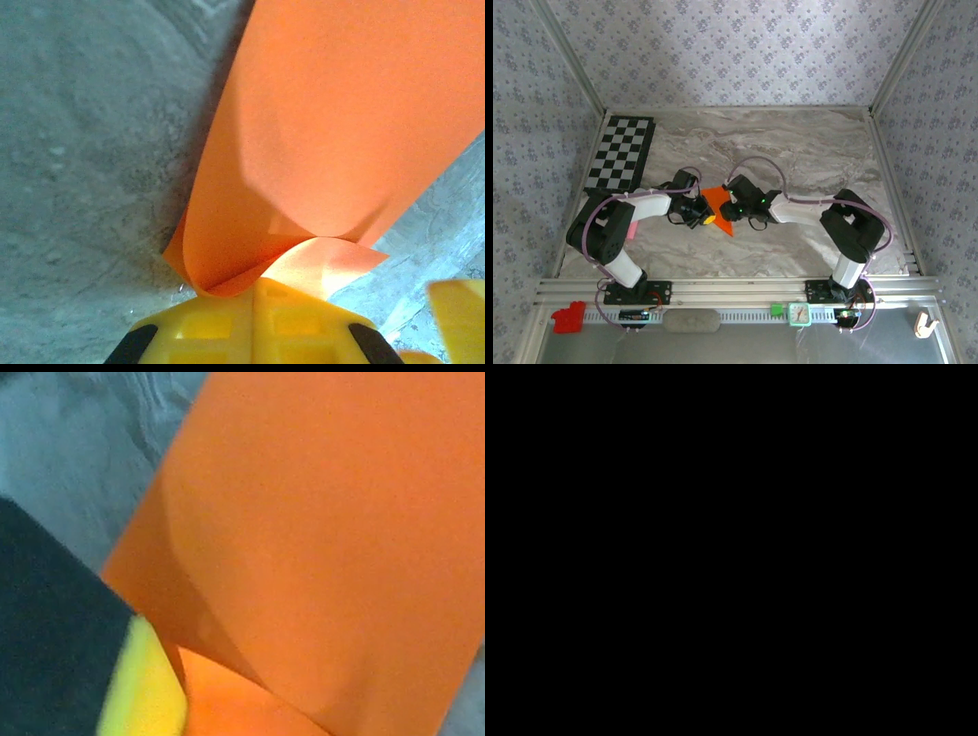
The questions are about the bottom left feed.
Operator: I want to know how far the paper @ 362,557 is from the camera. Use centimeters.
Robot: 12.8
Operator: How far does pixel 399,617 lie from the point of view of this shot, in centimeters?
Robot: 12.1
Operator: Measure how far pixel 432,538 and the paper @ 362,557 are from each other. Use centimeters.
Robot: 1.7
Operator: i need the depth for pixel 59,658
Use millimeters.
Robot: 102
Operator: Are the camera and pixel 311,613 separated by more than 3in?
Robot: Yes.
